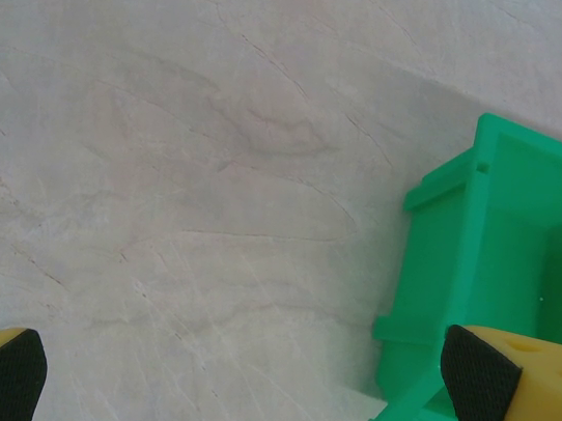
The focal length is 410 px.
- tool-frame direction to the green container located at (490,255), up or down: down
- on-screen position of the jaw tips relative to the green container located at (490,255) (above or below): below
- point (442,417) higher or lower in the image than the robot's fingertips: lower
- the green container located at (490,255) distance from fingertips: 26.0 cm
